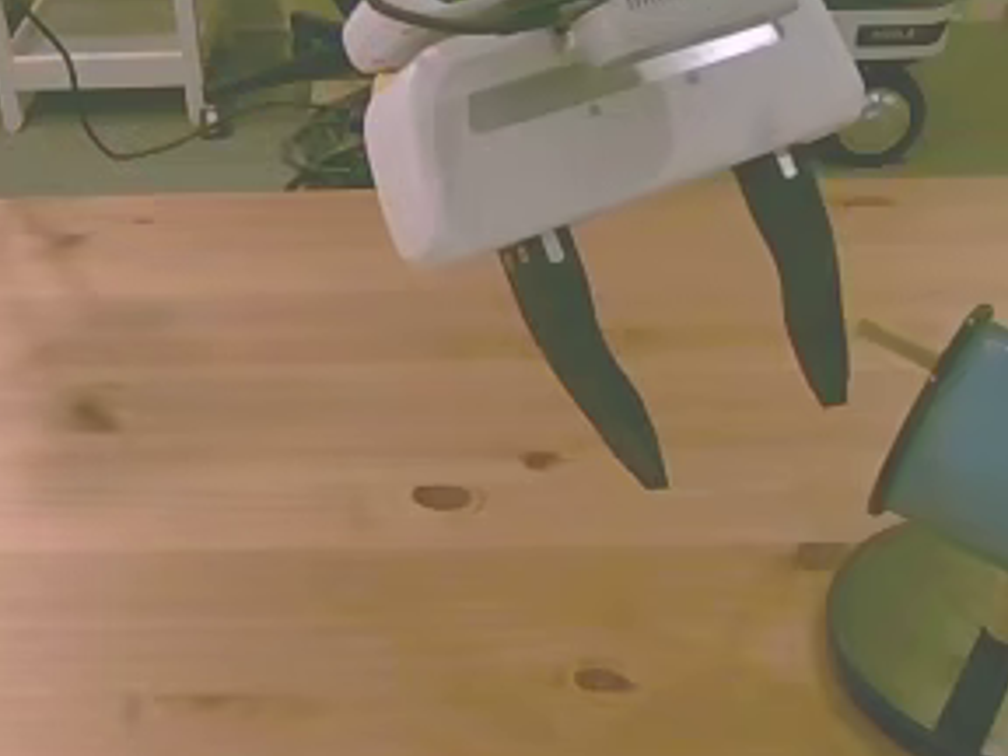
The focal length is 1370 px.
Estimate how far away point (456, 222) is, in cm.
47.0
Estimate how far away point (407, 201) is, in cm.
47.4
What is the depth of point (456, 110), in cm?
47.8
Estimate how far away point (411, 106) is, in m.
0.47
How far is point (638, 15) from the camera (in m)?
0.51
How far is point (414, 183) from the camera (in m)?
0.47
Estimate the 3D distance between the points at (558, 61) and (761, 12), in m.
0.09
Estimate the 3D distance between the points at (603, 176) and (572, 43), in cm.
5.1
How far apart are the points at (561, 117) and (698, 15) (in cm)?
7.6
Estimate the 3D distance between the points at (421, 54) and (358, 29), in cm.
3.8
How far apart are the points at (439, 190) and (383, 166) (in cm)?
2.8
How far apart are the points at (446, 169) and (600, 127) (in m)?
0.06
